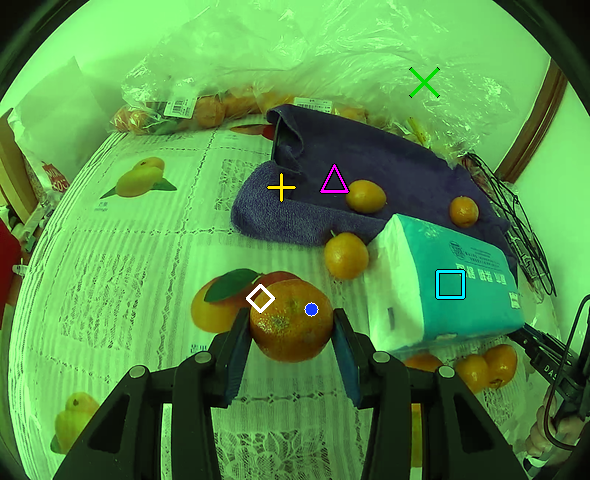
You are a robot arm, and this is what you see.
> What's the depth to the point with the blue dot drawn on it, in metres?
0.101
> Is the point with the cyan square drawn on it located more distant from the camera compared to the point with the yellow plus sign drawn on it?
No
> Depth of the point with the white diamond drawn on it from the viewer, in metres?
0.107
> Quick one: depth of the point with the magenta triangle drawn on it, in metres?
0.234
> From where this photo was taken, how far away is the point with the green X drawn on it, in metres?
0.203
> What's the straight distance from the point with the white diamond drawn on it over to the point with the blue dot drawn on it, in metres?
0.025
